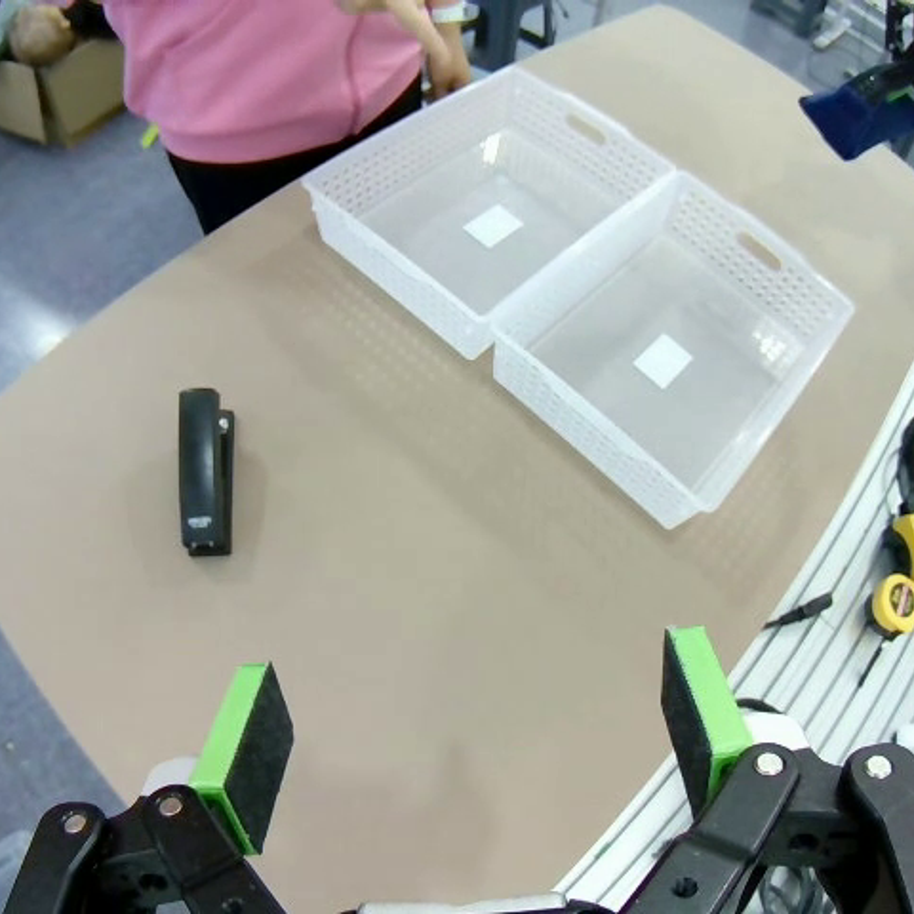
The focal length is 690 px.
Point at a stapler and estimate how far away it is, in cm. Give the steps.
Pixel: (202, 473)
Opposite edges: (205, 389), (205, 555)
Size in pixels = 555 - 389 = 166 px
True size ~ 11.9 cm
Depth = focal length * true size / size in pixels = 690 * 11.9 / 166 = 49.5 cm
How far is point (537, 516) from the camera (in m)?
0.523
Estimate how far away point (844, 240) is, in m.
0.684
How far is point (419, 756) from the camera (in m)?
0.446
